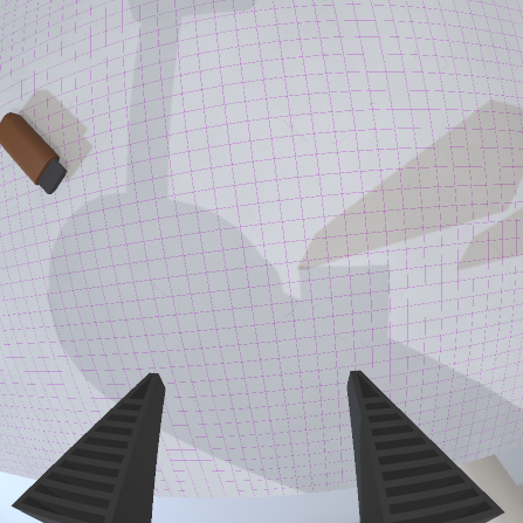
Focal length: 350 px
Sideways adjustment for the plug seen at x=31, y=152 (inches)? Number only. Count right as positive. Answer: -4
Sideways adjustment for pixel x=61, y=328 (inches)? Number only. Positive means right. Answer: -4
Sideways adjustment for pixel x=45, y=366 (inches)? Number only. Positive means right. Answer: -5
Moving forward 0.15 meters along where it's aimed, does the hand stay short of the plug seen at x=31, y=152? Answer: No
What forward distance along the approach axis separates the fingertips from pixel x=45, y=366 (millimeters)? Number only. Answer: 24
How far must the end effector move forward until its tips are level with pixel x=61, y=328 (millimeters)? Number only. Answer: 34
